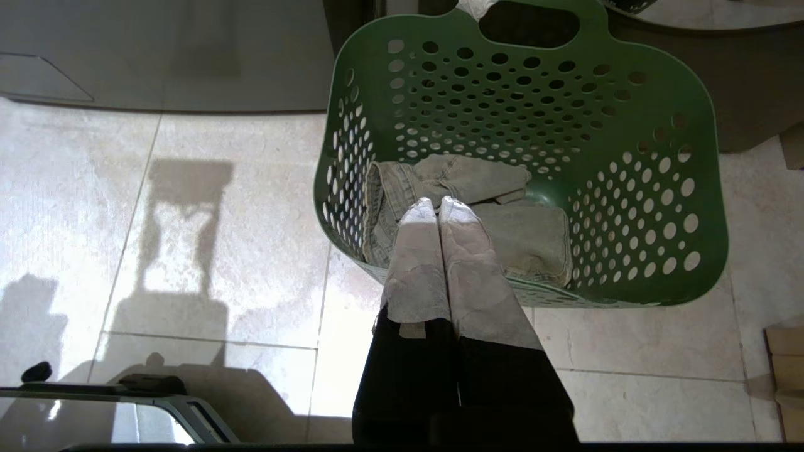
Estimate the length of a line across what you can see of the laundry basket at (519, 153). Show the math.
Physical span: about 38.8 cm
Endpoints: (321, 153), (717, 153)
Span in pixels = 717 - 321 = 396 px
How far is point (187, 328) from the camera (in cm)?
62.5
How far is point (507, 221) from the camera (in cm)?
61.2
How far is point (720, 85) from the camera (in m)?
0.542
